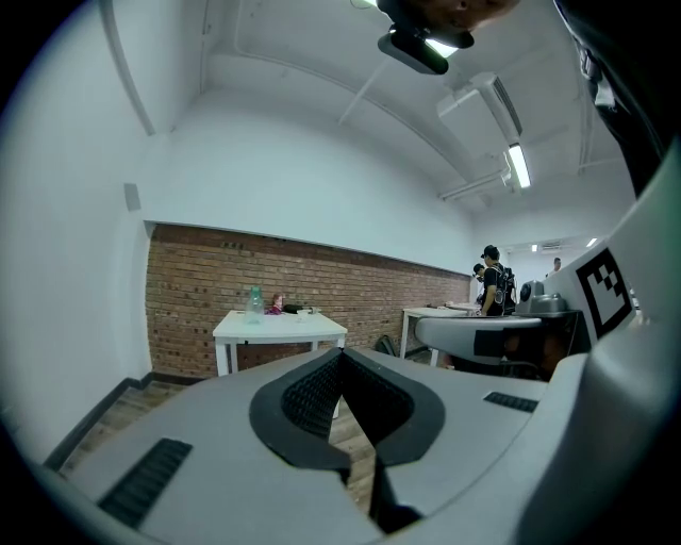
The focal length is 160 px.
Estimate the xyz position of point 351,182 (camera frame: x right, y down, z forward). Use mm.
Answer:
(143, -1012, 1717)

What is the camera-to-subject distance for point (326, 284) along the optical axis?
166.2cm

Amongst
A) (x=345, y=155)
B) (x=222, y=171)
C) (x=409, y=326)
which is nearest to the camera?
(x=222, y=171)

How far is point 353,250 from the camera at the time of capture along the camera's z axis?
6.025 ft

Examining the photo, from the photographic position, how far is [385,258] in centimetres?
206.3

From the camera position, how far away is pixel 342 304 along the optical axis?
173.8 centimetres

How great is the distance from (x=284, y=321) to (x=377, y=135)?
2632 mm

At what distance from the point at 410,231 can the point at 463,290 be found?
241.1 centimetres

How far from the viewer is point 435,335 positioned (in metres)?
0.13

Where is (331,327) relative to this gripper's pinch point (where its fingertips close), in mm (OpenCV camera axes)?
(-63, 349, 985)

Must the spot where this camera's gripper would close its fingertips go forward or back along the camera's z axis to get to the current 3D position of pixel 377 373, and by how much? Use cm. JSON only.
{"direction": "back", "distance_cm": 3.8}

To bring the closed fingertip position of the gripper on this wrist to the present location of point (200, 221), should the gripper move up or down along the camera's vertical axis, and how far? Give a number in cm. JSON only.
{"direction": "up", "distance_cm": 44.2}

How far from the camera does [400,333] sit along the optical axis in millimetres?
2148

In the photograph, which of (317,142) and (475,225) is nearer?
(317,142)

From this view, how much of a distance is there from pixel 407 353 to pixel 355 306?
1.24 m

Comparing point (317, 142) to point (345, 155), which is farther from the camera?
point (345, 155)

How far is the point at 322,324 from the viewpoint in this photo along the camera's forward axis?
45.58 inches

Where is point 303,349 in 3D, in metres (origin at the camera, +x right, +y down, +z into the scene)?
(-0.356, 0.799, 1.501)

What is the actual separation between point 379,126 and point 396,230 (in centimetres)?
149.1

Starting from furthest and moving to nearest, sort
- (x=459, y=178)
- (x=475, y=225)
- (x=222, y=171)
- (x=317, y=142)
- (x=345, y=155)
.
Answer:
(x=475, y=225) → (x=459, y=178) → (x=345, y=155) → (x=317, y=142) → (x=222, y=171)

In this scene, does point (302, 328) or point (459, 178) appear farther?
point (459, 178)

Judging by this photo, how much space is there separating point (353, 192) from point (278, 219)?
91.8 centimetres

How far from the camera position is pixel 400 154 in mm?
2198

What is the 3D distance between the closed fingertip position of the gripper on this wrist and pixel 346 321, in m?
1.73

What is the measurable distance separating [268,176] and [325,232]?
758 mm

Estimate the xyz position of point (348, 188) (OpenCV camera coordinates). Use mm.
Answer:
(103, -914, 1692)

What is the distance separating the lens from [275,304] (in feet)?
4.52
